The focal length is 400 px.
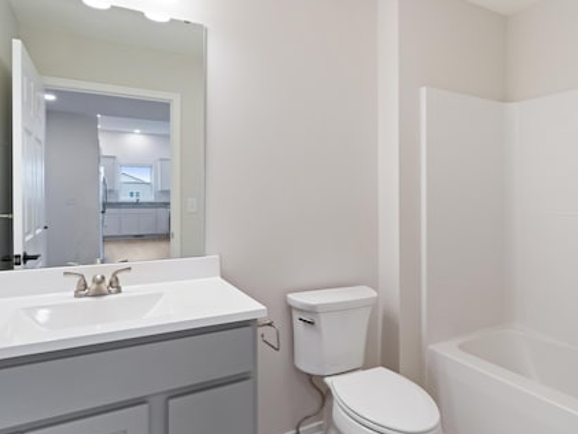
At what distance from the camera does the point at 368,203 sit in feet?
7.23

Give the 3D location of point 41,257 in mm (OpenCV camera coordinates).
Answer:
(-904, 144, 1578)

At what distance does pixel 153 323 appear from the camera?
115cm

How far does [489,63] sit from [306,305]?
6.37 feet

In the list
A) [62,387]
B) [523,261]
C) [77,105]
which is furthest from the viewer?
[523,261]

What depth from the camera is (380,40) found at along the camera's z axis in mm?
2161

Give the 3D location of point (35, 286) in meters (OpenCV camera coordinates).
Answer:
(-0.90, 0.24, 1.53)

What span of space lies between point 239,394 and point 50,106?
1.28m

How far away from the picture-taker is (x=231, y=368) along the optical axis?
1.26 meters

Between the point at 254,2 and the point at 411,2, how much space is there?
0.88 meters

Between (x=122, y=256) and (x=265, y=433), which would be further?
(x=265, y=433)

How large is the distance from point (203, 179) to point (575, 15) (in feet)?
7.50

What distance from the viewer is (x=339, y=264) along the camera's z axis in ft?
7.00

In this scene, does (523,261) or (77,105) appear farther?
(523,261)

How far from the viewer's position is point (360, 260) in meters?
2.19

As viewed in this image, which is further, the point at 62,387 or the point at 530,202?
the point at 530,202

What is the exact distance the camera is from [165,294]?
155 cm

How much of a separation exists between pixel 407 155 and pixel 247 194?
889mm

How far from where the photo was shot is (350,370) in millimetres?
1917

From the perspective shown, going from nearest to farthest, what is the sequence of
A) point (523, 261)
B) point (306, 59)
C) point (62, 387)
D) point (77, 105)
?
1. point (62, 387)
2. point (77, 105)
3. point (306, 59)
4. point (523, 261)

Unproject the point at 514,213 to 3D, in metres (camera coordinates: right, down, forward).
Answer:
(1.44, -0.02, 2.41)

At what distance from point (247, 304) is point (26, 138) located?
3.37 feet

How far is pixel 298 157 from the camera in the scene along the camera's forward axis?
200cm
